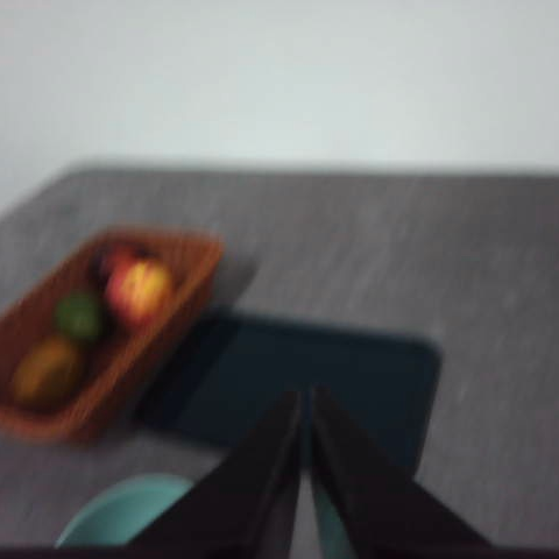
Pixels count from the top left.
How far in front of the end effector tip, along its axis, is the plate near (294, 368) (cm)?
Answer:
35
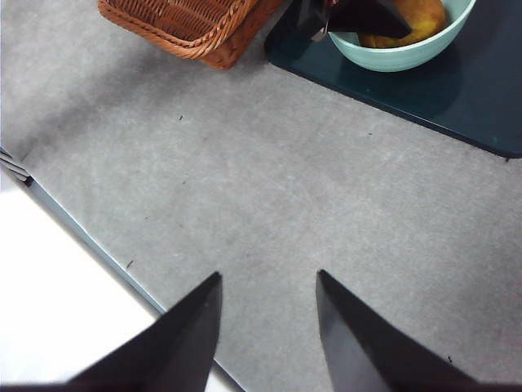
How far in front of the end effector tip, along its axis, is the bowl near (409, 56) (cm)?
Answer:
20
